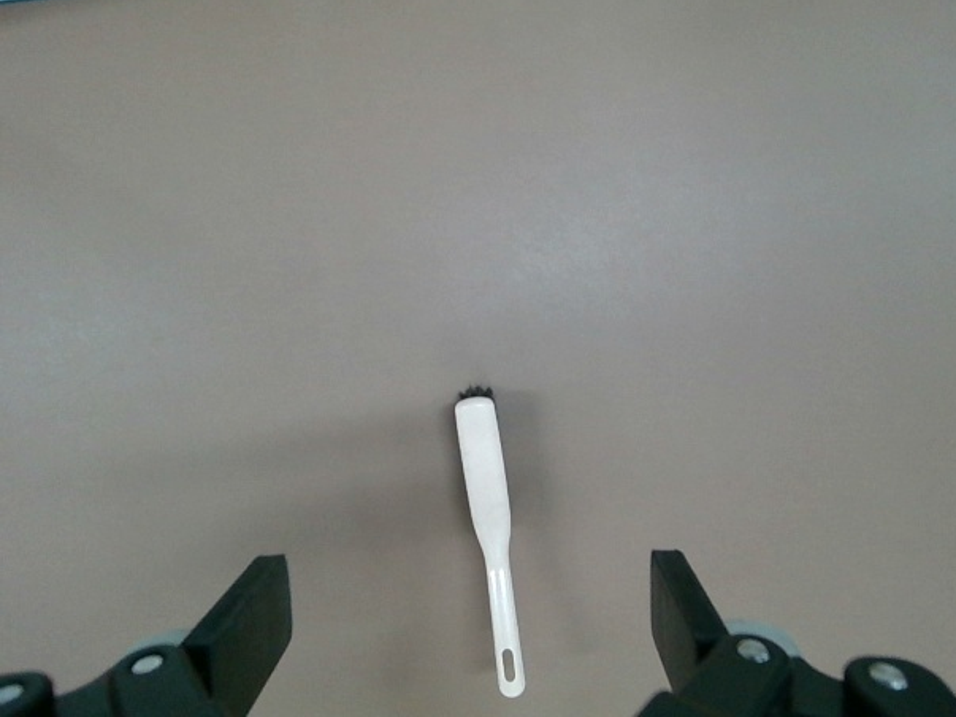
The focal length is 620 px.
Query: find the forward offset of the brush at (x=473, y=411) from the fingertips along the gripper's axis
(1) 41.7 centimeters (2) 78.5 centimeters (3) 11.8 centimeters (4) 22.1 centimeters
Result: (1)
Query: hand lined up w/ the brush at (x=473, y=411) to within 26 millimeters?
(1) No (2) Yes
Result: (1)
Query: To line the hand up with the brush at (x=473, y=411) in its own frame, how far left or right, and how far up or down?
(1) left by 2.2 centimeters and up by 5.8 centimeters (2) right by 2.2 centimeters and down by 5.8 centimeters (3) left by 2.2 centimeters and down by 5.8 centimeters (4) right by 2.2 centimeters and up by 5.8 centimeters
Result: (3)
